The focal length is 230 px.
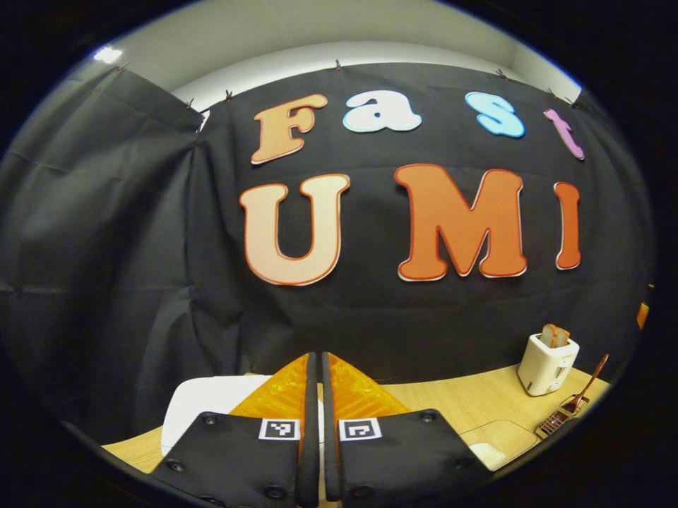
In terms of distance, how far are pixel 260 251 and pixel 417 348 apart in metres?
0.531

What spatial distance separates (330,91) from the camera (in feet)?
2.056

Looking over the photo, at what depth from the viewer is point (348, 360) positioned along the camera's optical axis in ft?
1.875

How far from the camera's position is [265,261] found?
1.961 ft

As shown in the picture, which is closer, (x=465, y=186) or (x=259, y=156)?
(x=465, y=186)

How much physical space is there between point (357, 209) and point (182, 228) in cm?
62.3

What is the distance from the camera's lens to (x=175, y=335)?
1.787ft

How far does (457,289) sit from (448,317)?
89mm

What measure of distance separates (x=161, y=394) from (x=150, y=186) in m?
0.815

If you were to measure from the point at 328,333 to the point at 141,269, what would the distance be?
614 millimetres

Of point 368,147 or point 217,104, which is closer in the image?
point 368,147

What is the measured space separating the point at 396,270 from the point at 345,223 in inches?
7.02

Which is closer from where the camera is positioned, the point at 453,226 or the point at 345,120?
the point at 453,226

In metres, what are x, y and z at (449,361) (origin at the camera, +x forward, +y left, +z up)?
(0.533, -0.332, -0.348)

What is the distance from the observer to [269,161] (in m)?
0.635

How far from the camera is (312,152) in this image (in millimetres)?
600

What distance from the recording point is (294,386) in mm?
100

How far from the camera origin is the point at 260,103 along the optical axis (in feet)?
2.283

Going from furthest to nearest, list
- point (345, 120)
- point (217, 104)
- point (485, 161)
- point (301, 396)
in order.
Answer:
point (217, 104) → point (345, 120) → point (485, 161) → point (301, 396)

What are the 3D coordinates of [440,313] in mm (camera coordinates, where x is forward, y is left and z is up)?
(515, -260, -168)

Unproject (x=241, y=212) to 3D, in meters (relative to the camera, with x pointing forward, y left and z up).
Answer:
(0.651, 0.302, 0.152)

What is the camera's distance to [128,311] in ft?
1.405

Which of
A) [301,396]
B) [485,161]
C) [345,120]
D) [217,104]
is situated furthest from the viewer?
[217,104]
